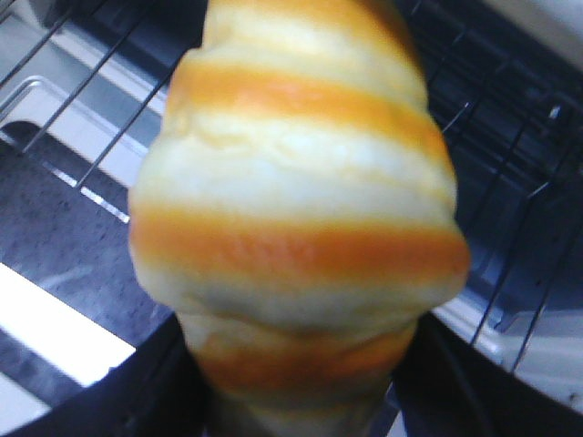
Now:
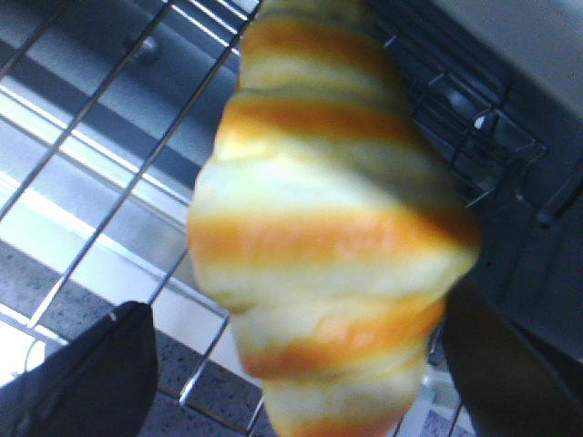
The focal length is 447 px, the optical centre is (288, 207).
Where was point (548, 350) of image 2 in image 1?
on the gripper
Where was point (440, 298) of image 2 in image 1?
moved
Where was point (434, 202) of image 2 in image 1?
moved
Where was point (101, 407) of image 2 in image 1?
on the gripper
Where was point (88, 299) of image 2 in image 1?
hidden
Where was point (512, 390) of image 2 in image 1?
on the gripper
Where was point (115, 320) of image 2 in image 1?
on the gripper
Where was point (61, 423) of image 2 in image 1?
on the gripper
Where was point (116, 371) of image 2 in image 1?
on the gripper
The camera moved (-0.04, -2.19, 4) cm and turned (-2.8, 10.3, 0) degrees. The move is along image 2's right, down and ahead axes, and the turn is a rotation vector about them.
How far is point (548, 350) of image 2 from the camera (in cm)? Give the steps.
Match in image 1: it moves with the camera, so can't triangulate
Estimated depth ≈ 8.4 cm
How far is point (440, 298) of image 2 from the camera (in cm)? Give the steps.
Match in image 1: it moved, so can't triangulate
Estimated depth ≈ 10.9 cm
